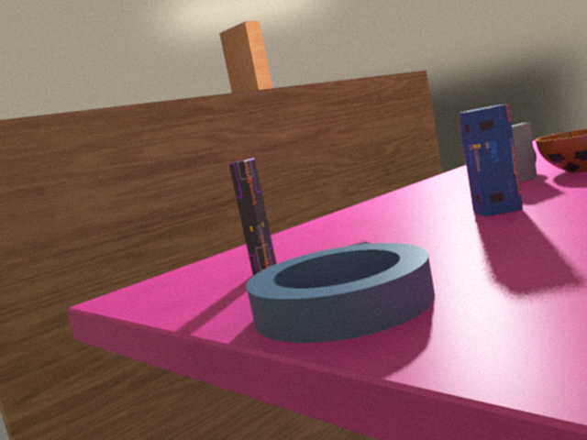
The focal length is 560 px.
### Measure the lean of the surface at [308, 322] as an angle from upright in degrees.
0

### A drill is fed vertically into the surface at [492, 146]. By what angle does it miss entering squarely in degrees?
90

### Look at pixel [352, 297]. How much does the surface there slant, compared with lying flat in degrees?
90

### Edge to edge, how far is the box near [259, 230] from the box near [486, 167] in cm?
19.1

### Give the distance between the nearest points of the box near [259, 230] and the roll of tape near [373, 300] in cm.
7.0

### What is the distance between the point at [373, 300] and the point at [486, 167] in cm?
26.3

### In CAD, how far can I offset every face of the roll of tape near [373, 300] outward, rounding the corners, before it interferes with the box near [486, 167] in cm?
16.9

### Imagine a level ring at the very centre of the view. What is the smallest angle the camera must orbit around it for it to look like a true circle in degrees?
81

